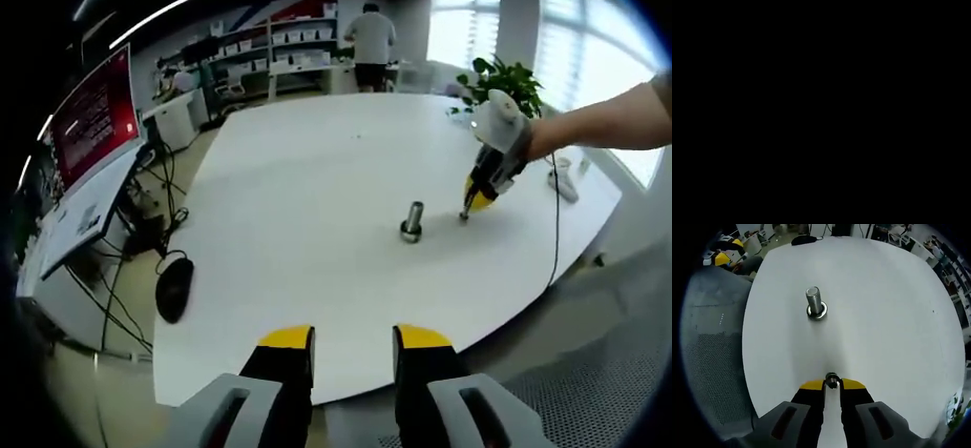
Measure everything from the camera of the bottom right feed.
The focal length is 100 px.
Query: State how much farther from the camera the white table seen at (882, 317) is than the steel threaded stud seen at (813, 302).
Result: 2 in.
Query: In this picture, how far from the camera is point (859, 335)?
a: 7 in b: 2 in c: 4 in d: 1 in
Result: a: 7 in
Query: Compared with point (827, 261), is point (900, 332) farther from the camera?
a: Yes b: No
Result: b: No
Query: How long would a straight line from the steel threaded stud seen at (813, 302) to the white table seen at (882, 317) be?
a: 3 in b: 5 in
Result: b: 5 in
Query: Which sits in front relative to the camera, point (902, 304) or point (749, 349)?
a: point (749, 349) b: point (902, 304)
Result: a: point (749, 349)
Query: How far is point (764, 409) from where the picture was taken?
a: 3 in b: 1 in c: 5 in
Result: c: 5 in
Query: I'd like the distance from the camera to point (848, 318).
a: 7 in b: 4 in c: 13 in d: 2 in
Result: a: 7 in
